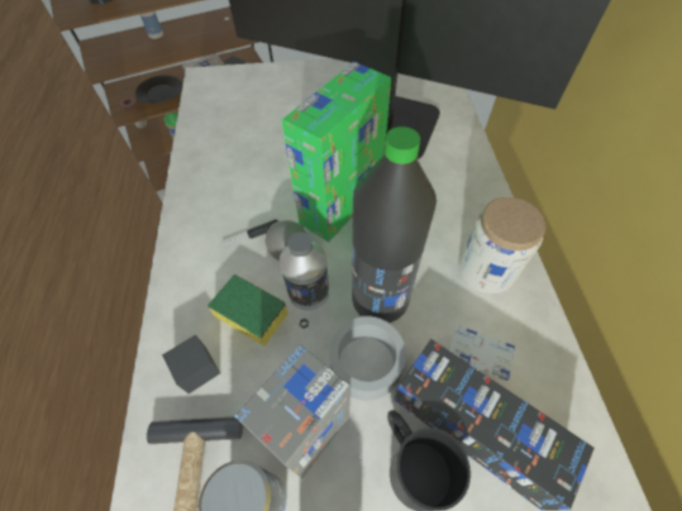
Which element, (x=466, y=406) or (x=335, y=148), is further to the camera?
(x=335, y=148)

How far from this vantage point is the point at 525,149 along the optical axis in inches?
38.66

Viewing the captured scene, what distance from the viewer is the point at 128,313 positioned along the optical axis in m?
1.04

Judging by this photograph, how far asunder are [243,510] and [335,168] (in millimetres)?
406

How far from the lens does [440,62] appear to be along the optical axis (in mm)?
679

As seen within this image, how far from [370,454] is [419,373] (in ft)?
0.40

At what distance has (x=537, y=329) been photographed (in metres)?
0.59

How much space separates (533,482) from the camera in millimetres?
417

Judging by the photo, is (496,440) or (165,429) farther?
(165,429)

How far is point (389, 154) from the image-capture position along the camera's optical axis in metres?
0.36

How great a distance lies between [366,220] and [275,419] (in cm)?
20.8

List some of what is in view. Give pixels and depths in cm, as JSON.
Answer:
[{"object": "bottle", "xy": [390, 228], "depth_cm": 39.9}, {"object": "card", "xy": [483, 352], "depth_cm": 56.8}, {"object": "block", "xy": [190, 364], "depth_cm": 52.1}]

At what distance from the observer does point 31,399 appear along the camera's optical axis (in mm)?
687

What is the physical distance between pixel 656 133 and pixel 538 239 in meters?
0.29

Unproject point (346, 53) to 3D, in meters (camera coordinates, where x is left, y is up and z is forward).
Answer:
(-0.010, 0.367, 0.735)

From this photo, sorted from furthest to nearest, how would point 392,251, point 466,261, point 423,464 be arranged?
point 466,261 > point 423,464 > point 392,251

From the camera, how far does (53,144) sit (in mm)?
808

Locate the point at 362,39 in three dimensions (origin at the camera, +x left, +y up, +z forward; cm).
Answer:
(-3.8, 37.5, 70.1)
